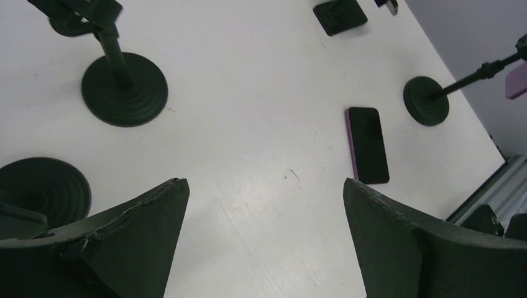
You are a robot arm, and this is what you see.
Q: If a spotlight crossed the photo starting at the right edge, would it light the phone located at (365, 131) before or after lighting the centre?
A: Before.
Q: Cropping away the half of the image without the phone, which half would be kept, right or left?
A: Right.
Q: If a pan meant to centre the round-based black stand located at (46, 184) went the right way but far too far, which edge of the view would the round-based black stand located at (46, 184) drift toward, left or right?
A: Right.
